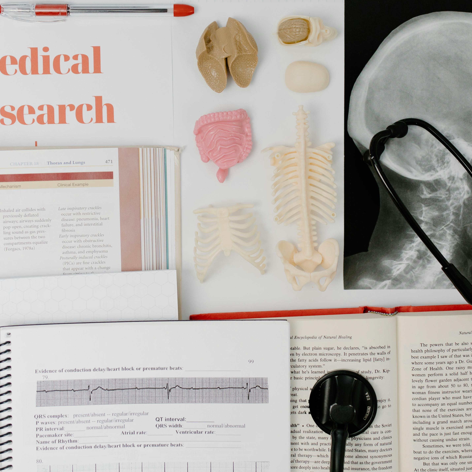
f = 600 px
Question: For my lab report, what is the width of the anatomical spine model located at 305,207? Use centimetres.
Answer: 4.7 centimetres

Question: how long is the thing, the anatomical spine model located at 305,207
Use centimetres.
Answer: 14.7 centimetres

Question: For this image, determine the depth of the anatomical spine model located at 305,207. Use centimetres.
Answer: 47.2 centimetres

